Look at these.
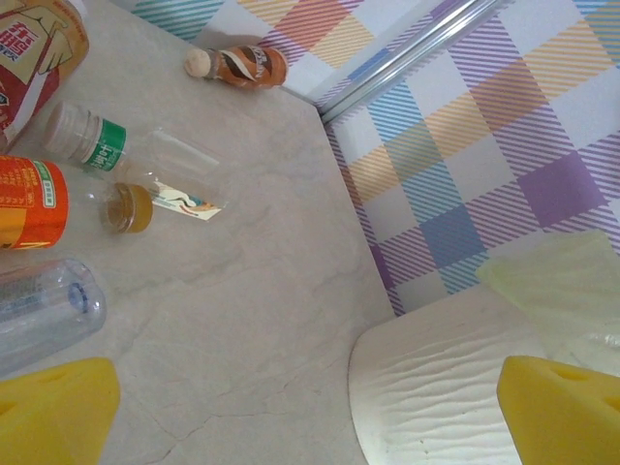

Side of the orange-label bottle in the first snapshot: left.
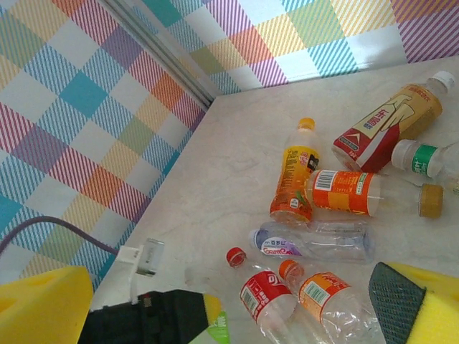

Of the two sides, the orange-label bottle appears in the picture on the right.
